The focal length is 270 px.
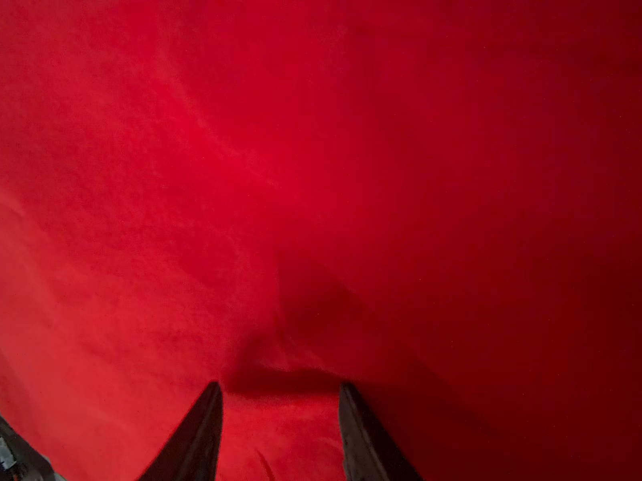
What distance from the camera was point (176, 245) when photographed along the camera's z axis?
88 mm

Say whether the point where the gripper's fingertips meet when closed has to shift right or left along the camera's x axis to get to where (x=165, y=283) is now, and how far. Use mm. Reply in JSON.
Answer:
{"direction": "left", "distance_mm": 44}

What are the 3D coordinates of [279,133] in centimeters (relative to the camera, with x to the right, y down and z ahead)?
(-1.1, -2.6, 6.9)

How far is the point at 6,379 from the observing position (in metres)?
0.18

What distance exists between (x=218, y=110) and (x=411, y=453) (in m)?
0.12

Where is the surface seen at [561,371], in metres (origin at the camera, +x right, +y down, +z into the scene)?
(0.056, 0.029, 0.073)

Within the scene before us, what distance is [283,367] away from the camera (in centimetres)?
9.6

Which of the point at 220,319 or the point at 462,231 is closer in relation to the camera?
the point at 462,231

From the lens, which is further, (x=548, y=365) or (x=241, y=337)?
(x=241, y=337)

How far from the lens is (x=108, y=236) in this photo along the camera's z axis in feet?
0.30

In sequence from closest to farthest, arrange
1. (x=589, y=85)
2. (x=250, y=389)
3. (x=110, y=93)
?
(x=589, y=85), (x=110, y=93), (x=250, y=389)

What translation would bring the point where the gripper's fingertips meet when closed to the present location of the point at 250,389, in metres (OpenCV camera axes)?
(-0.013, 0.003, 0.008)

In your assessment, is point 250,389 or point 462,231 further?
point 250,389

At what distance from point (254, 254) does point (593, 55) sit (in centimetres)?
8.2

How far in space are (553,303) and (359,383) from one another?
54 millimetres

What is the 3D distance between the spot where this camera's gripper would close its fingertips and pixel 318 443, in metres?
0.03

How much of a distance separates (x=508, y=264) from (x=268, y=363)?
0.253ft

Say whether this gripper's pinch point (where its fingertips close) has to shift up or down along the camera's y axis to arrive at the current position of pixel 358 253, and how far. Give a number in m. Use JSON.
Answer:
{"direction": "up", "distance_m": 0.048}

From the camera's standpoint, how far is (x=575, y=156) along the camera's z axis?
0.06 meters

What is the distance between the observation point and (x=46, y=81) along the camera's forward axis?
0.265 feet

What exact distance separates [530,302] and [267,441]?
0.10m

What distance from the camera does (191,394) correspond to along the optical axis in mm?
111

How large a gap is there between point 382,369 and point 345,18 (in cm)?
8.7

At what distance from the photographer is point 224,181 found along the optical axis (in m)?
0.08

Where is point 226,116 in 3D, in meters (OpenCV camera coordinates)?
(-0.026, -0.031, 0.069)

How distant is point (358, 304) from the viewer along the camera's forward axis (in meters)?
0.08

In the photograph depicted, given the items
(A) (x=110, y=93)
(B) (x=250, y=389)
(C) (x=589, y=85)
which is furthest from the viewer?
(B) (x=250, y=389)
